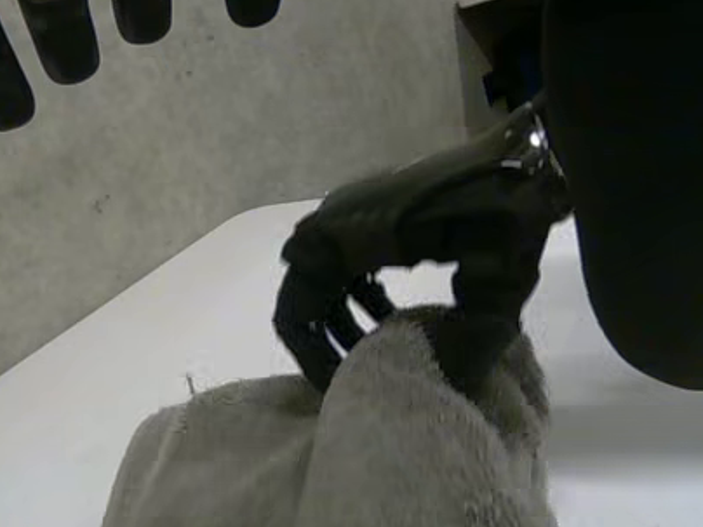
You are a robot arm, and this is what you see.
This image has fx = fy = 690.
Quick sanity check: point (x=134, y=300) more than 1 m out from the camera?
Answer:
nope
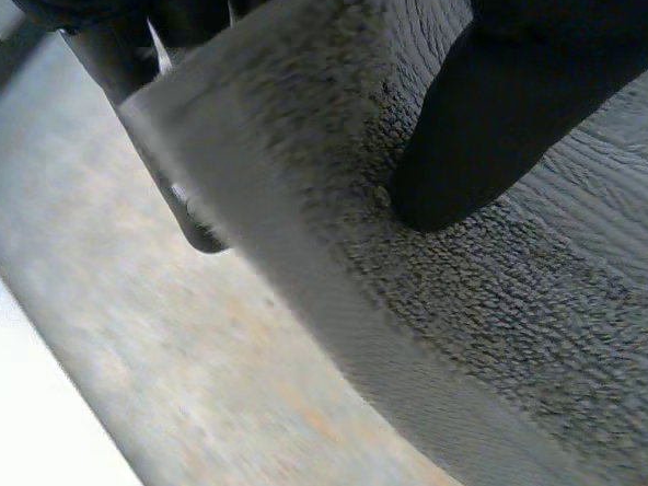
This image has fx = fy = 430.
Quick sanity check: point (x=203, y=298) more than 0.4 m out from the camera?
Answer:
yep
